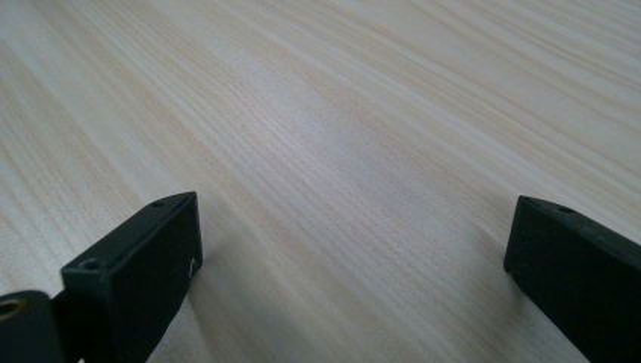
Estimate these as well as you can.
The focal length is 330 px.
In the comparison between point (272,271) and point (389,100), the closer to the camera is point (272,271).
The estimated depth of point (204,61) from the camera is 0.14 metres.
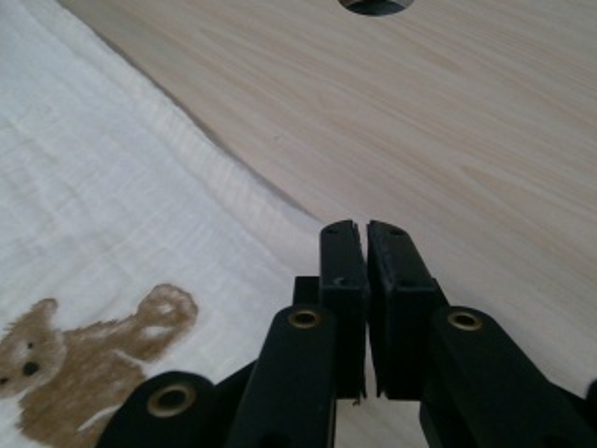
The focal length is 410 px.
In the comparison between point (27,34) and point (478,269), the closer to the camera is point (478,269).
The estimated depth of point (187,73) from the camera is 0.23 metres.
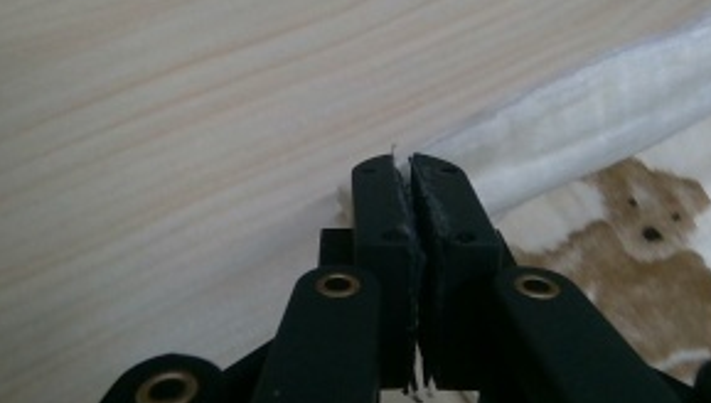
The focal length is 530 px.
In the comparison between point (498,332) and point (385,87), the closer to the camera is point (498,332).
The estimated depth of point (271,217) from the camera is 0.16 metres.
